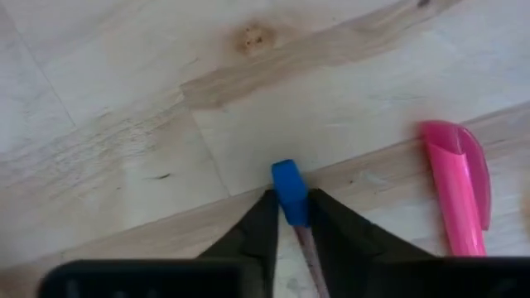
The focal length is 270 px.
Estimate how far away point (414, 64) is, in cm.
9.1
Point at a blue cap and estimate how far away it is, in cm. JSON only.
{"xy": [291, 189], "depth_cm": 10.0}
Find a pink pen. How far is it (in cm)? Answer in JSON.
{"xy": [455, 151], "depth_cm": 9.6}
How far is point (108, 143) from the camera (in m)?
0.106
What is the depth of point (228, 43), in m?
0.091
